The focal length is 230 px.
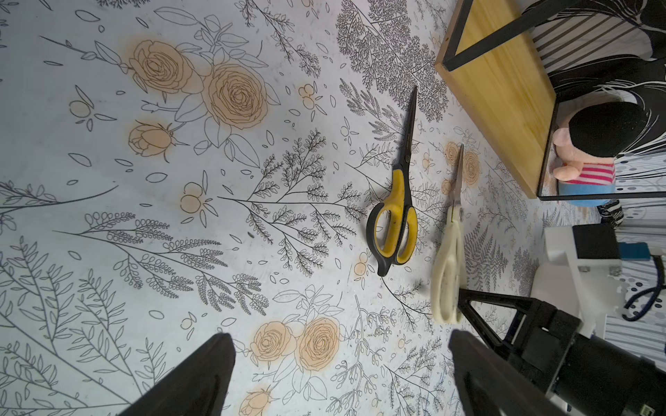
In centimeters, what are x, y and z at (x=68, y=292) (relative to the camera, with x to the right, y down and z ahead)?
(-13.0, 3.8, 11.3)

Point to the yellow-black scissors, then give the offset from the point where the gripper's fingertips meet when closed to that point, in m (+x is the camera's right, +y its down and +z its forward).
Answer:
(396, 216), offset (0.055, -0.044, 0.121)

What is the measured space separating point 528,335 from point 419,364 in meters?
0.10

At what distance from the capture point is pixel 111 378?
122 millimetres

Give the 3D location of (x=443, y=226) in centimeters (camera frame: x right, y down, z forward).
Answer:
(12.3, 1.9, 27.1)

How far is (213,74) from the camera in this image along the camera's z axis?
144 mm

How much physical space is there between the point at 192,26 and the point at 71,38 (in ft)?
0.18

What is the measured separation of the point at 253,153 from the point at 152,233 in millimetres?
72

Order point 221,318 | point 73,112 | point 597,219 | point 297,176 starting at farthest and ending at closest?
1. point 597,219
2. point 297,176
3. point 221,318
4. point 73,112

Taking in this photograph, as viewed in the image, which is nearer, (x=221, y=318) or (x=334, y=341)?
(x=221, y=318)

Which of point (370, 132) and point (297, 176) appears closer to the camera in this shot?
point (297, 176)

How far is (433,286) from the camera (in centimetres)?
25.3

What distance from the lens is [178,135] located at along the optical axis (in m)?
0.14

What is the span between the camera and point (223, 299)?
14.9 cm

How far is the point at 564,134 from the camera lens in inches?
16.44

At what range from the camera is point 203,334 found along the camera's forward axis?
14.4 cm

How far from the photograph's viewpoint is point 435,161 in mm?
261

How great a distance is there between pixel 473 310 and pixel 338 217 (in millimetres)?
188
